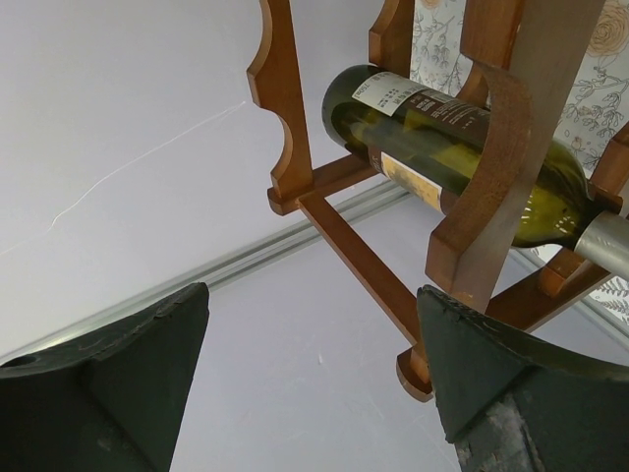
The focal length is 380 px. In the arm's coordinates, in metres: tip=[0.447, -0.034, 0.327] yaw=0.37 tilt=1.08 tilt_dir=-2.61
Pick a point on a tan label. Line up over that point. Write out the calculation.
Tan label: at (394, 169)
Going straight down, the gripper lands at: (601, 149)
Gap right in the image ≈ -0.093 m
Gap up in the image ≈ -0.082 m
Image right, in the arm's axes = (cos(yaw), sin(yaw)) = (cos(0.37), sin(0.37)) = (0.932, 0.362)
Image up, in the arm's axes = (-sin(yaw), cos(yaw)) = (-0.362, 0.932)
Move = gap right * image right + gap up * image up = -0.093 * (0.932, 0.362) + (-0.082) * (-0.362, 0.932) = (-0.057, -0.110) m
Goal = tip + move = (0.447, -0.034) + (-0.057, -0.110) = (0.390, -0.144) m
Length of the move = sqrt((-0.057)^2 + (-0.110)^2) = 0.124 m
Lined up before moving (within 0.02 m)? 0.124 >= 0.02, so no
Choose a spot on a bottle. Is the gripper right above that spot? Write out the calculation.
Bottle: at (428, 135)
Going straight down, the gripper lands at: (601, 149)
Gap right in the image ≈ -0.085 m
Gap up in the image ≈ -0.048 m (measured parallel to the ground, though from here the point appears above the landing spot)
Image right, in the arm's axes = (cos(yaw), sin(yaw)) = (cos(0.37), sin(0.37)) = (0.932, 0.362)
Image up, in the arm's axes = (-sin(yaw), cos(yaw)) = (-0.362, 0.932)
Move = gap right * image right + gap up * image up = -0.085 * (0.932, 0.362) + (-0.048) * (-0.362, 0.932) = (-0.062, -0.076) m
Goal = tip + move = (0.447, -0.034) + (-0.062, -0.076) = (0.385, -0.110) m
Length of the move = sqrt((-0.062)^2 + (-0.076)^2) = 0.098 m
Lined up (within 0.02 m)? 0.098 >= 0.02, so no
